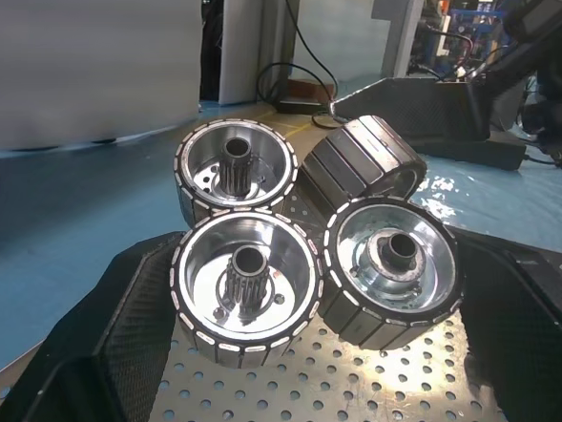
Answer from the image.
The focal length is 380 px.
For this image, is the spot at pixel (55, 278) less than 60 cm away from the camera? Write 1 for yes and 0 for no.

1

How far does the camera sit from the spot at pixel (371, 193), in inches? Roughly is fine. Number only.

4

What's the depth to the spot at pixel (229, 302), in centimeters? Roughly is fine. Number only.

8

